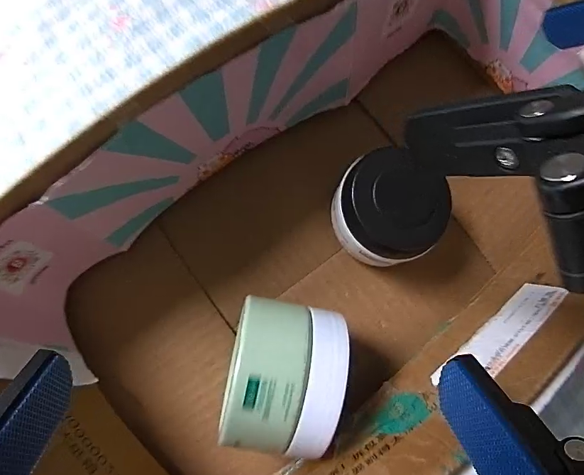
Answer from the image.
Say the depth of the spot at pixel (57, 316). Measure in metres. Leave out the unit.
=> 0.202
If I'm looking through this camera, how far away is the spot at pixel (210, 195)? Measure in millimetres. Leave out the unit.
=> 234
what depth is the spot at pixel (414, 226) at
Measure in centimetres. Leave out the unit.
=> 19.5
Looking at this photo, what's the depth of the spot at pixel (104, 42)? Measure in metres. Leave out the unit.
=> 0.251
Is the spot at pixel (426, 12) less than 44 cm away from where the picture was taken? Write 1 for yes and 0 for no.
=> 1
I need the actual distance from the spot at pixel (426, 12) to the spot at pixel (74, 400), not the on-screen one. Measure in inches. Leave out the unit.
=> 10.9
